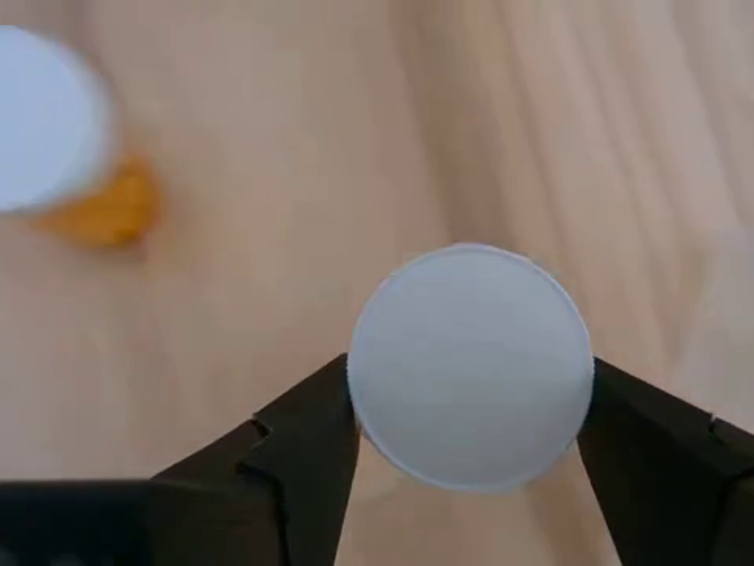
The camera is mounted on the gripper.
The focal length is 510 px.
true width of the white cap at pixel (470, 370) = 4.5 cm
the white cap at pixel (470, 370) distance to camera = 9.4 cm
